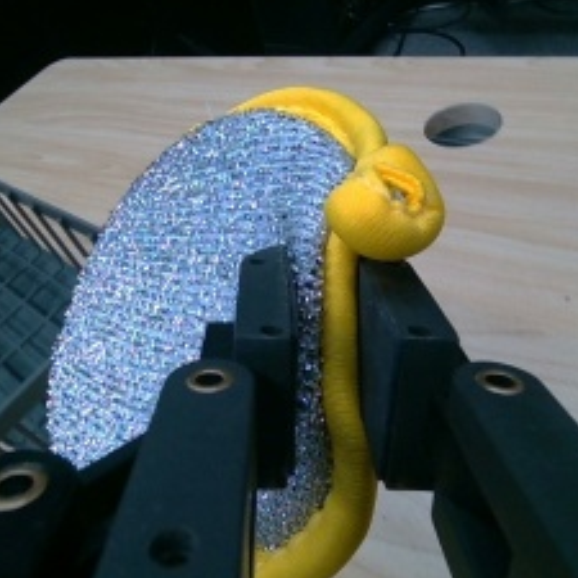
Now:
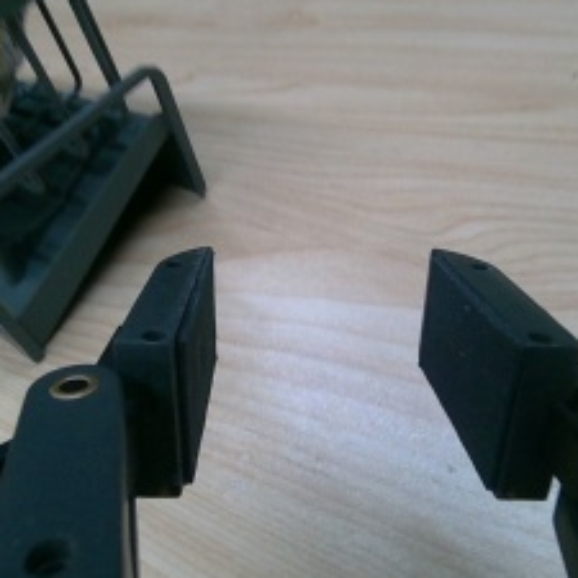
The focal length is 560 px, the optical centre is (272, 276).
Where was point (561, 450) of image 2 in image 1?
on the gripper
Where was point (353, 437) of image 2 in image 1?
out of view
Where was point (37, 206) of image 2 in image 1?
hidden
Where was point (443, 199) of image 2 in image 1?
hidden
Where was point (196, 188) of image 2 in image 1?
hidden
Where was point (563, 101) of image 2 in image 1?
[555, 328]
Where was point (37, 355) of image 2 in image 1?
hidden
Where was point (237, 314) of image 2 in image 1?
hidden
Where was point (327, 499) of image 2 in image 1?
out of view
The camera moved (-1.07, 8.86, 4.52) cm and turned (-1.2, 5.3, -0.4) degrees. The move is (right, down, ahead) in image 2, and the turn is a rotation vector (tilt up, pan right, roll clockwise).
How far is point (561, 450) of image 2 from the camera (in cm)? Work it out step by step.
In image 1: it moves with the camera, so can't triangulate
Estimated depth ≈ 7.5 cm
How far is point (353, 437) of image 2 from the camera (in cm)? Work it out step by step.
In image 1: out of view, so can't triangulate
Estimated depth ≈ 15.1 cm
